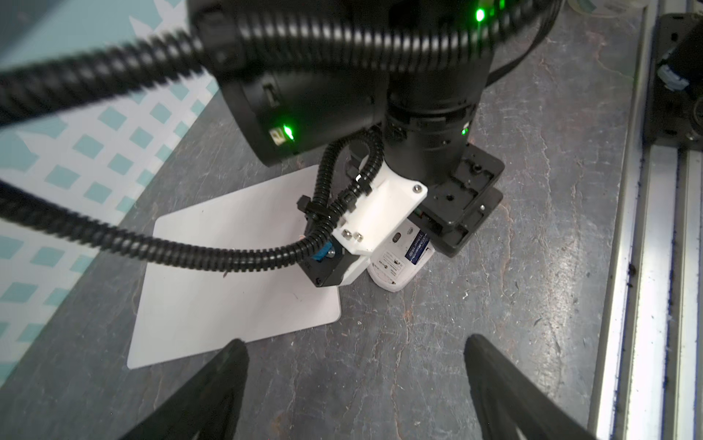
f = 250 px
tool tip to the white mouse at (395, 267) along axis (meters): 0.166
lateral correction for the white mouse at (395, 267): right
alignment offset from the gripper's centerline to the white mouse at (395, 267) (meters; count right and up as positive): [0.046, -0.093]
